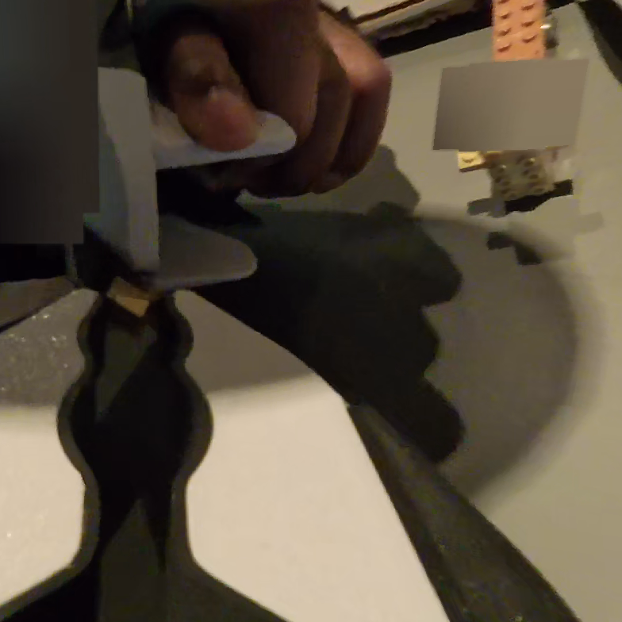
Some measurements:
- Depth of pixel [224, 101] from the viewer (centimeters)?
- 15 cm
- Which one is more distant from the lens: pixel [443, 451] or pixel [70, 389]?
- pixel [443, 451]
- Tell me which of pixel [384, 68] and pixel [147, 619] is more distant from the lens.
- pixel [384, 68]
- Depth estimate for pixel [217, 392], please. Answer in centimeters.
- 10 cm
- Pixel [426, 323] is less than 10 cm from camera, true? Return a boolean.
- false
